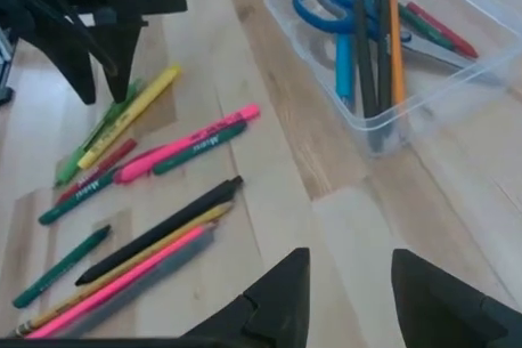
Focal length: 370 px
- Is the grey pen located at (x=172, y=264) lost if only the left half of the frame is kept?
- No
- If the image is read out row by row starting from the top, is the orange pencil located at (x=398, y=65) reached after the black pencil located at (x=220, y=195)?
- No
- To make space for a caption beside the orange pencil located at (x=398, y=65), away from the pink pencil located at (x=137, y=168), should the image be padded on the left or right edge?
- Right
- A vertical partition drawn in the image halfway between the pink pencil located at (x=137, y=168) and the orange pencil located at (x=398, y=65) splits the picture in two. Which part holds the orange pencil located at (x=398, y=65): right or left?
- Right
